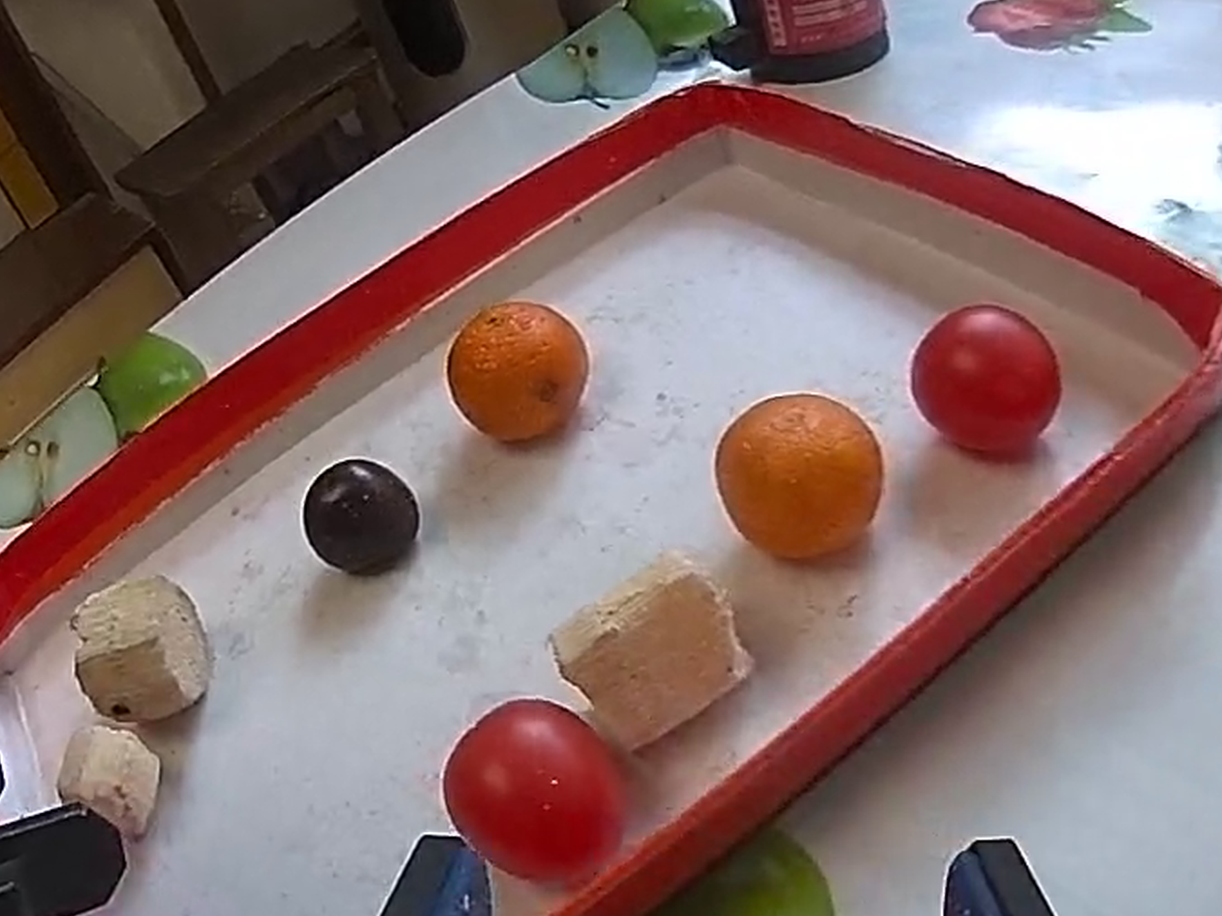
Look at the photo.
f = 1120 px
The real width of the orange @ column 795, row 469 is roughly 3.4 cm.
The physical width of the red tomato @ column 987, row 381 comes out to 3.2 cm.
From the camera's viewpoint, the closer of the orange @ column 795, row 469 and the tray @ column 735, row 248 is the orange.
